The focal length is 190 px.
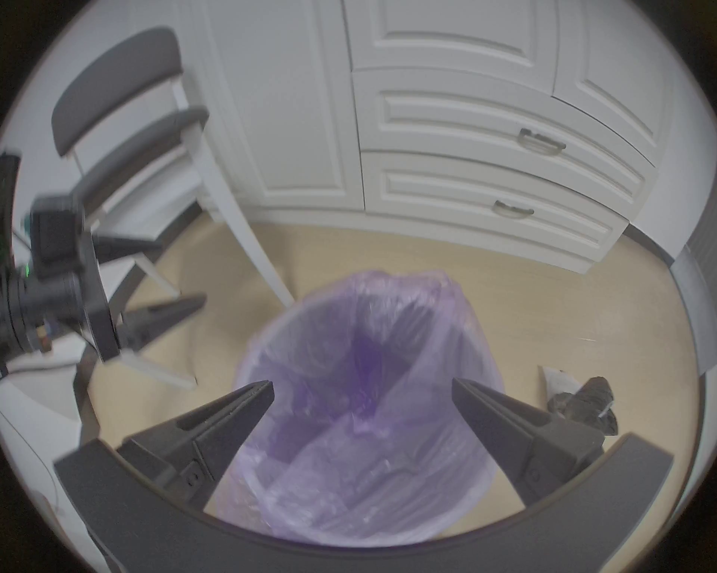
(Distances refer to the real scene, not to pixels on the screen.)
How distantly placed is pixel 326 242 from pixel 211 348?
0.46 meters

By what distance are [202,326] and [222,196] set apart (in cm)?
43.5

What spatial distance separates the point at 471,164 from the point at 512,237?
260 millimetres

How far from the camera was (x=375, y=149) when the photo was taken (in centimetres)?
39.2

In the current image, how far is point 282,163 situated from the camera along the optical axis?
1.574 ft

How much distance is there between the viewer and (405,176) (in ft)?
1.41

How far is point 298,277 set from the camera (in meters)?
0.53

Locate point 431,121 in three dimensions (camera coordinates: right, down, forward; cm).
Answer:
(14.9, -33.8, 30.6)

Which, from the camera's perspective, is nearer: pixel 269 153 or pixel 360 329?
pixel 360 329

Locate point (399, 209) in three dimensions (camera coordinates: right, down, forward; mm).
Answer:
(115, -217, 512)

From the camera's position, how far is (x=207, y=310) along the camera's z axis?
490 millimetres

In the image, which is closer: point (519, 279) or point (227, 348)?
point (227, 348)

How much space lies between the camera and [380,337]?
0.674 feet

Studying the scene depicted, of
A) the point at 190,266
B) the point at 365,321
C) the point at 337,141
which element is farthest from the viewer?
the point at 190,266

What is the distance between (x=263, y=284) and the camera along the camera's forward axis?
0.53 m

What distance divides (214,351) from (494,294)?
743mm

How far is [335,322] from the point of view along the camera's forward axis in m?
0.20

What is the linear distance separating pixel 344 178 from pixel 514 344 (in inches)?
23.41

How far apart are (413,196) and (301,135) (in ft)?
1.08

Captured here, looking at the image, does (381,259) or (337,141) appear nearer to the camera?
(337,141)

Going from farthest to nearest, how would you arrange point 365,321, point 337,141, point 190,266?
point 190,266 > point 337,141 > point 365,321

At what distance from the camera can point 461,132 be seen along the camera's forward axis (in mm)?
305

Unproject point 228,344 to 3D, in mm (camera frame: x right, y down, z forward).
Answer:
(-331, 145, 424)
